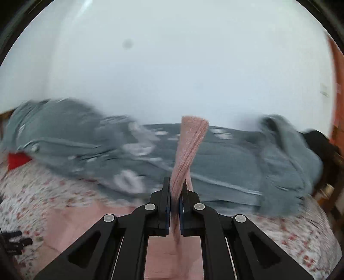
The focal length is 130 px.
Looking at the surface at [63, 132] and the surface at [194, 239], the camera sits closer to the surface at [194, 239].
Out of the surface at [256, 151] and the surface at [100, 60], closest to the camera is the surface at [256, 151].
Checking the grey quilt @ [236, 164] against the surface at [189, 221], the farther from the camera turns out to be the grey quilt @ [236, 164].
